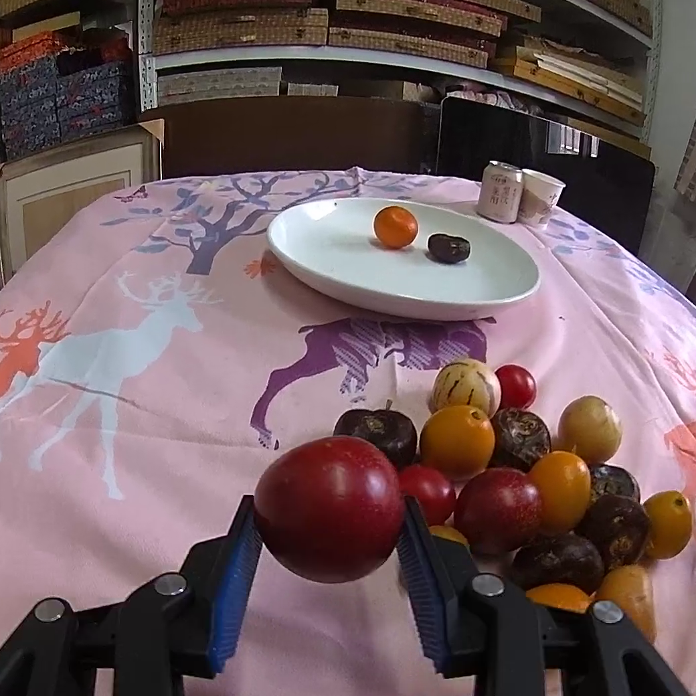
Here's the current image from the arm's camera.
If this image were displayed normally, would the paper cup at pixel (541, 195) show up on the right or left half? right
Which horizontal direction in the image must a gripper holding the paper cup at pixel (541, 195) go to deliver it to the dark red round fruit at pixel (330, 508), right or left? left
In a swap of the dark red round fruit at pixel (330, 508) and the drink can at pixel (500, 192), is the dark red round fruit at pixel (330, 508)'s trip across the image toward the right or left? right
Sorting items by how far they are from the camera, closest first, does the dark red round fruit at pixel (330, 508) come after the paper cup at pixel (541, 195)? no
In a 1x2 grid whose cells are indexed by decreasing x, which cell contains the drink can at pixel (500, 192), column 0 or column 1? column 0
